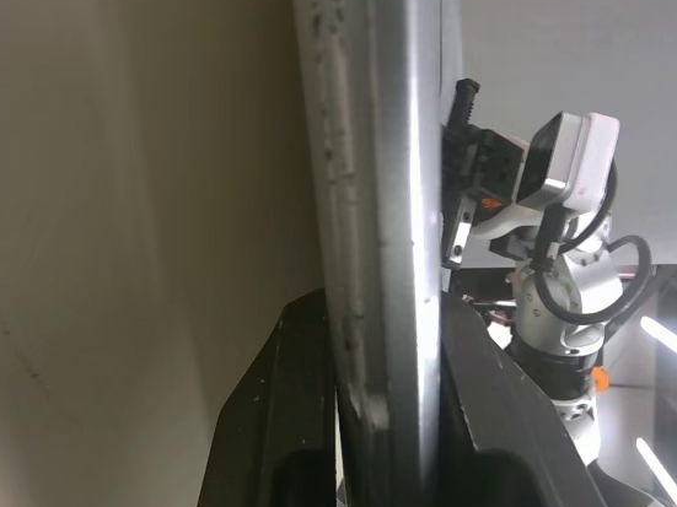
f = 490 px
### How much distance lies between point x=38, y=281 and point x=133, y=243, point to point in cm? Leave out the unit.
2.3

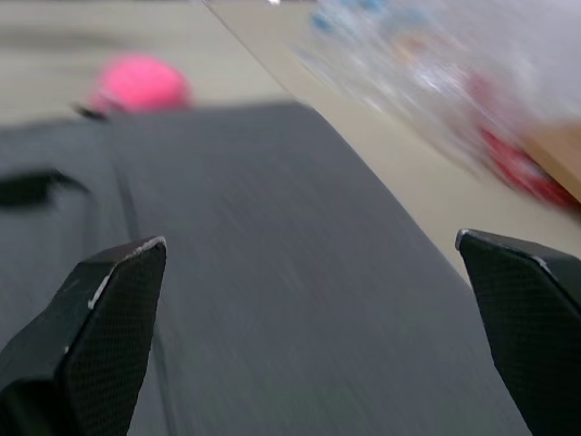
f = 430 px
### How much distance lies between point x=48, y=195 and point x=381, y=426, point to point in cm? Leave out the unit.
23.7

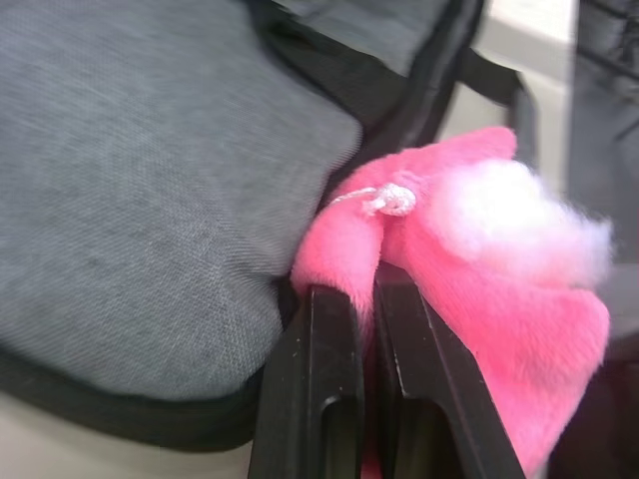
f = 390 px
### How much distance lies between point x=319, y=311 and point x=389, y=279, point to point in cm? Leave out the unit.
1.8

